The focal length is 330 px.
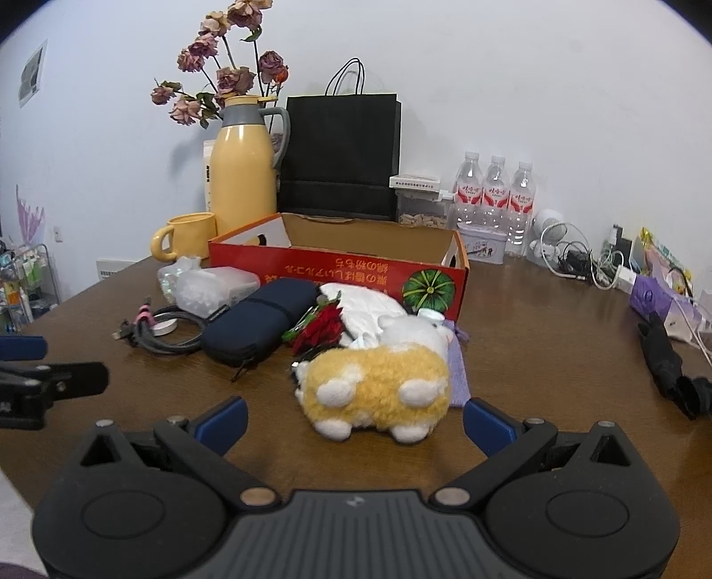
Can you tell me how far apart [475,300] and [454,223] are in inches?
11.90

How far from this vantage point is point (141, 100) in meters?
0.746

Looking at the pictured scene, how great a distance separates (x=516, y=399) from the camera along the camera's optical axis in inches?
10.26

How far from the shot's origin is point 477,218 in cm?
68.0

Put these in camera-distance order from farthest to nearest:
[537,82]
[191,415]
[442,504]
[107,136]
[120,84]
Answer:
[107,136], [120,84], [537,82], [191,415], [442,504]

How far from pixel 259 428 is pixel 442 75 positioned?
0.787 m

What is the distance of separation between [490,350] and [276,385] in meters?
0.220

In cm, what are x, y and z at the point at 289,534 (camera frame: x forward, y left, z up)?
(4.5, 1.1, -3.5)

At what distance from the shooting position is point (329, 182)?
2.180 ft

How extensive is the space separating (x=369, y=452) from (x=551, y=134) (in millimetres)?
784

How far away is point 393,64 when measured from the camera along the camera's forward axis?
601mm

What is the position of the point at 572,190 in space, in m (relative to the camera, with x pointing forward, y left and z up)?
(0.630, -0.519, 0.313)

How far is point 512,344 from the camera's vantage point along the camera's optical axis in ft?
1.131

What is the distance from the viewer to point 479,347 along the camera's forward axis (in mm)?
338

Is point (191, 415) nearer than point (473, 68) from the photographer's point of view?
Yes

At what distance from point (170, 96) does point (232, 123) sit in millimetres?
287

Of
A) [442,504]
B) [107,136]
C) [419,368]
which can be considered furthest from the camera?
[107,136]

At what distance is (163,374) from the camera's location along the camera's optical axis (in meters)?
0.263

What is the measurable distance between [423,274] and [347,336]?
0.114 m

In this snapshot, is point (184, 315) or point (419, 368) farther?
point (184, 315)

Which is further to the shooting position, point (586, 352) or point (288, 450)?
point (586, 352)

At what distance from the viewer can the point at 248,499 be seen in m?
0.055

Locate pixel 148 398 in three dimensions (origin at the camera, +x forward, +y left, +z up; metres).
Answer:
(0.233, 0.175, -0.065)
